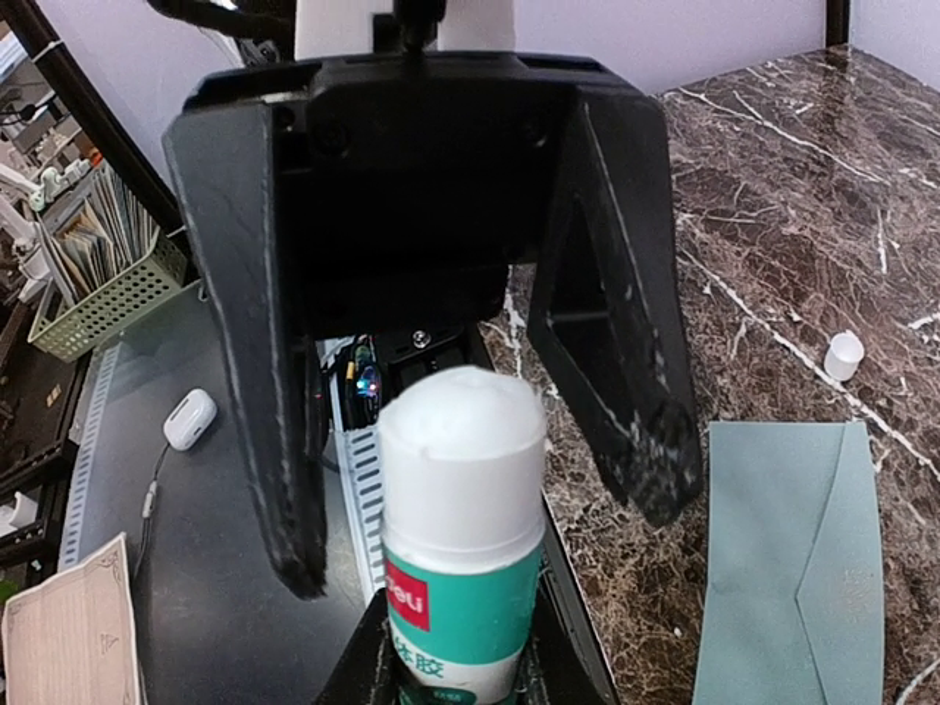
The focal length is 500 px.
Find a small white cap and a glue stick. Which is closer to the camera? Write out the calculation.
Small white cap: at (846, 351), depth ≈ 25.5 cm
Glue stick: at (461, 439), depth ≈ 5.5 cm
Depths: 5.5 < 25.5
Answer: glue stick
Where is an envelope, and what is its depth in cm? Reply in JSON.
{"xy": [795, 598], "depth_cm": 20.4}
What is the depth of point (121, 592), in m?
0.33
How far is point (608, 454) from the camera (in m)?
0.08
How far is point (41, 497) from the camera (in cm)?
46.8
